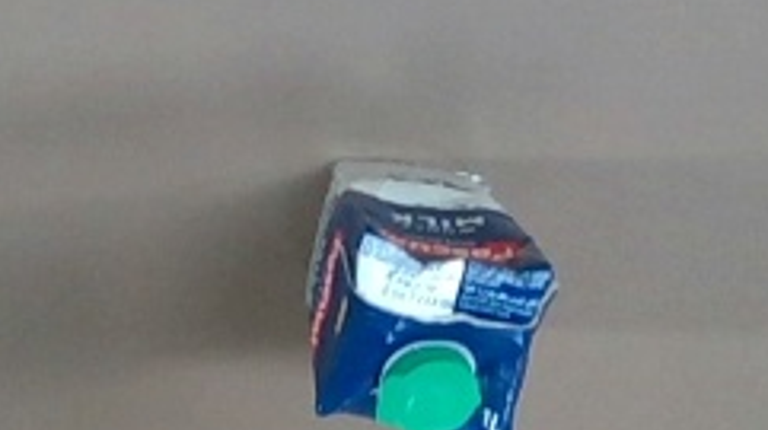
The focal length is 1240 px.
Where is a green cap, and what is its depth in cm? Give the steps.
Location: (428, 393)
Endpoints: (380, 390), (479, 390)
Apparent size = 479 − 380 = 99 px
Real size ≈ 3.2 cm
Distance = focal length × real size / apparent size = 1240 × 3.2 / 99 = 40.1 cm
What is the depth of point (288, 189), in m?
0.600
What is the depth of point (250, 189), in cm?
60.0
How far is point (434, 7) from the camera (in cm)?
58.8
